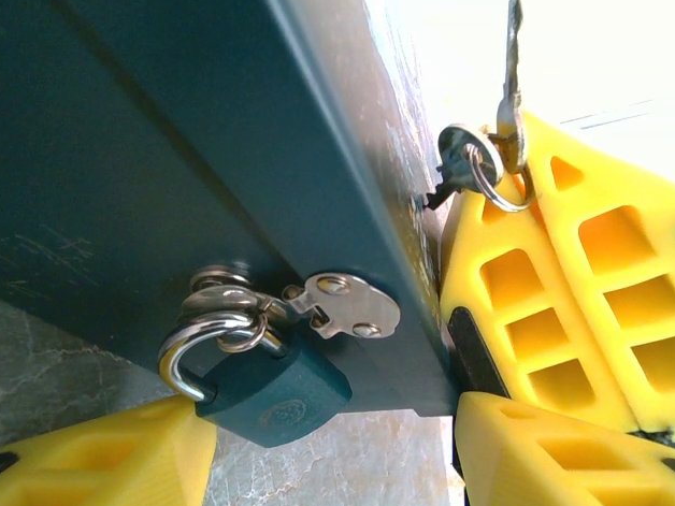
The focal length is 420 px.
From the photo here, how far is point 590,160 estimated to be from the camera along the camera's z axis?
73mm

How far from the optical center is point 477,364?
0.292 ft

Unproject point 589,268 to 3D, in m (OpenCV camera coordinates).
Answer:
(0.044, 0.003, 0.074)

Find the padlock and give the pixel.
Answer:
(273,390)

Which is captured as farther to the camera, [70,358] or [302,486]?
[302,486]

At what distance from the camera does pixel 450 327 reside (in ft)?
0.288

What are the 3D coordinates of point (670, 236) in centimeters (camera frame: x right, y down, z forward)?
(5.5, -0.3, 7.1)

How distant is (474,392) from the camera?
0.292 feet

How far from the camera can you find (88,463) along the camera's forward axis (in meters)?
0.070

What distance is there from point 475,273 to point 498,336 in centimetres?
1.4

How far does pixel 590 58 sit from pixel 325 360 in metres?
0.618

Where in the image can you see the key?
(514,62)

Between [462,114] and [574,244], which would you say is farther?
[462,114]

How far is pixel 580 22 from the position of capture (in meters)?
0.489

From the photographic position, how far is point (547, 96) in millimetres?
598

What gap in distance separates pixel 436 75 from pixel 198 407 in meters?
0.562

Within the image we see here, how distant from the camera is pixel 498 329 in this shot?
0.084 m

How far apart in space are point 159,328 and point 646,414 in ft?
0.307
